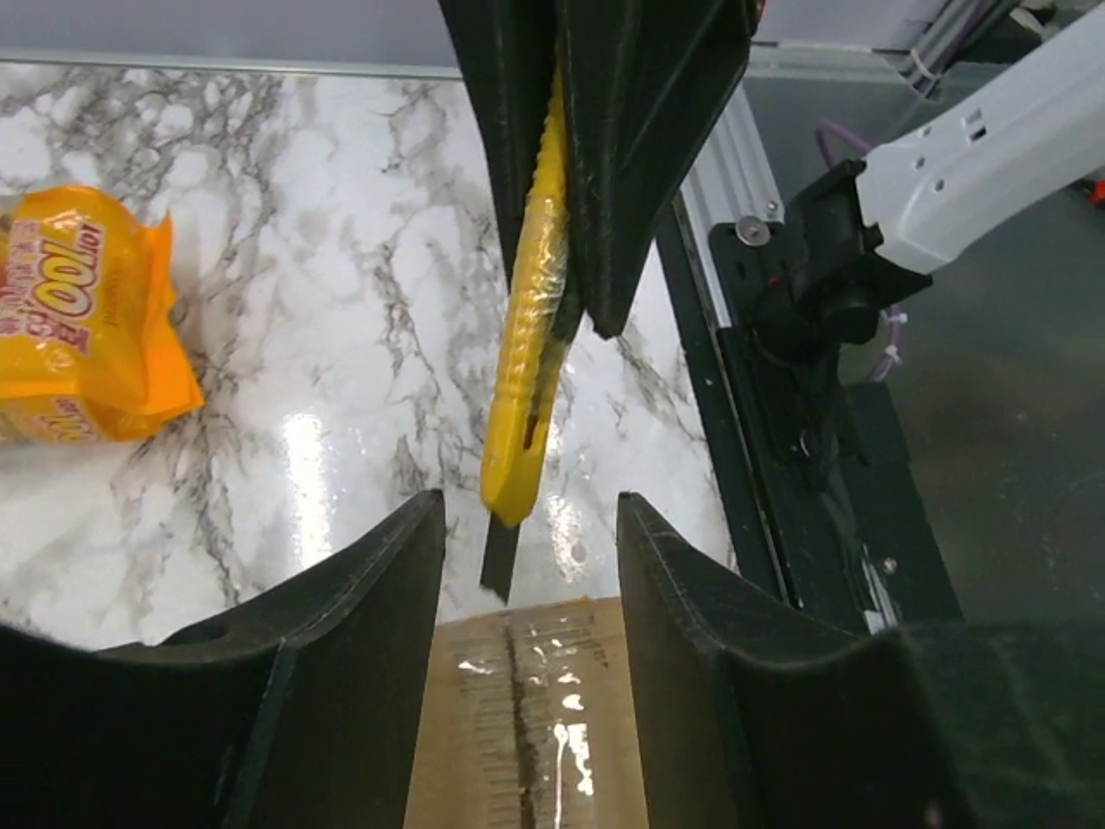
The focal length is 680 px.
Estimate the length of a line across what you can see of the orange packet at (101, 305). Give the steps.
Actual span ~ 13.6 cm
Edges: (101, 194), (101, 439)
Apparent span = 439 - 194 = 245 px
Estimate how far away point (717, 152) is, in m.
0.578
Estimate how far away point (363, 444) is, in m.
0.423
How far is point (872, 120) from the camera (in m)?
0.636
